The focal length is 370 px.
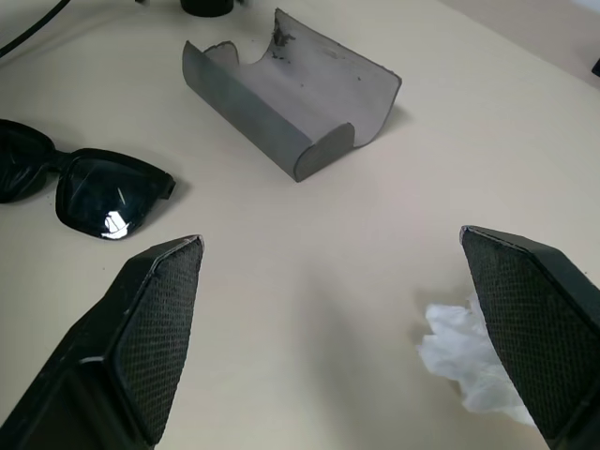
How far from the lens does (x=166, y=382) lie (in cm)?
7.1

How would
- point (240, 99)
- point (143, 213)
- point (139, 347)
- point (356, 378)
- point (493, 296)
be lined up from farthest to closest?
point (240, 99) → point (143, 213) → point (356, 378) → point (493, 296) → point (139, 347)

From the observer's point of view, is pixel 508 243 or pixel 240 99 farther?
pixel 240 99

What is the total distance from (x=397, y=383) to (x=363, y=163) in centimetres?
15.4

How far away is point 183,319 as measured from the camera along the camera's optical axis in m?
0.082

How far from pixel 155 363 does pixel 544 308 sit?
7.2 cm

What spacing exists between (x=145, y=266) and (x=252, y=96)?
0.752 feet

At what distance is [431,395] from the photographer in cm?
17.2

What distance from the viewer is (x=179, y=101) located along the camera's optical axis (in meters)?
0.307

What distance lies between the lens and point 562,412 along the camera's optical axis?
6.4 cm

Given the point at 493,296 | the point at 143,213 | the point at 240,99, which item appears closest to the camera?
the point at 493,296

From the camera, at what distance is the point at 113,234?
0.214 m

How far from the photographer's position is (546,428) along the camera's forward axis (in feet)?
0.222

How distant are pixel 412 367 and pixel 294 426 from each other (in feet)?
0.208

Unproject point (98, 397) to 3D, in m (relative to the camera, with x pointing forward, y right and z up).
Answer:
(0.056, -0.030, -0.026)

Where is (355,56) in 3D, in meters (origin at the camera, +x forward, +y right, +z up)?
(0.297, 0.046, 0.133)

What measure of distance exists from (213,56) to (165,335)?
29.7cm

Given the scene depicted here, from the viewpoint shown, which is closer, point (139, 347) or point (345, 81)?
point (139, 347)

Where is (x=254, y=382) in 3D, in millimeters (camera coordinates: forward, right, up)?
(170, -20, -73)

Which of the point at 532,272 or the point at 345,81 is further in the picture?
the point at 345,81

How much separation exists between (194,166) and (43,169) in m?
0.092

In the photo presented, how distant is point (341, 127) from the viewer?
0.840ft

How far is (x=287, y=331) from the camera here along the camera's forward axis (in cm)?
18.8
